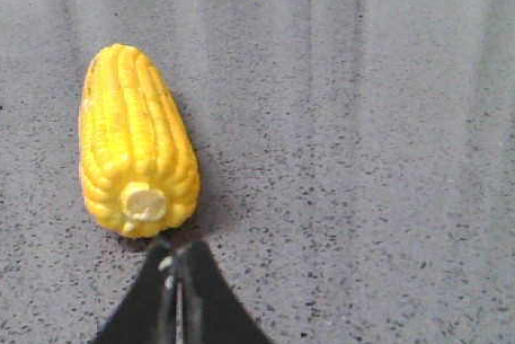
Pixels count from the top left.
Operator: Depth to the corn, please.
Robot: 21 cm
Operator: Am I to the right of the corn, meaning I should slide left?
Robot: Yes
